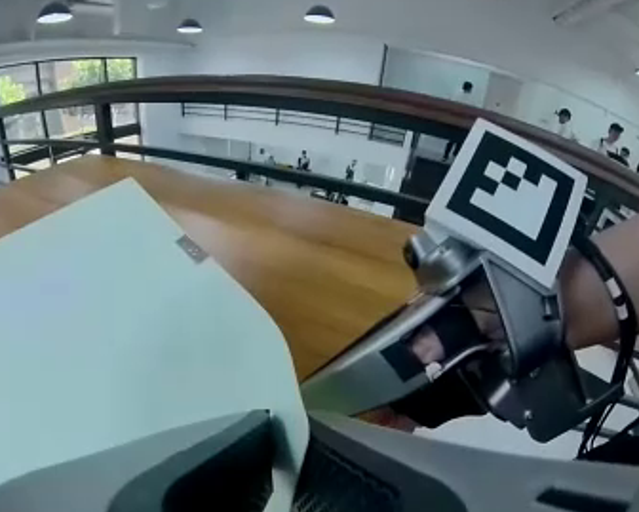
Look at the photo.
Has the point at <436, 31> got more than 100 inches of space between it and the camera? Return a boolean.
true

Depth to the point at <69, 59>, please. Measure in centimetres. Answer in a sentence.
The camera is separated from the point at <69, 59> by 368.6 centimetres.

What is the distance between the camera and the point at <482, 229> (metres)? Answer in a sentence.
The distance from the camera to the point at <482, 229> is 0.128 metres.

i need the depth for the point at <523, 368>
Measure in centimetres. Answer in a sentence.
The z-distance from the camera to the point at <523, 368> is 11.5 centimetres.

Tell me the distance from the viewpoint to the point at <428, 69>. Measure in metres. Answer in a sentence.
The point at <428, 69> has a depth from the camera of 5.528 metres.

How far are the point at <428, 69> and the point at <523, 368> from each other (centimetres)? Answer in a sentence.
A string stretched from the point at <428, 69> to the point at <523, 368> would measure 713.2 centimetres.

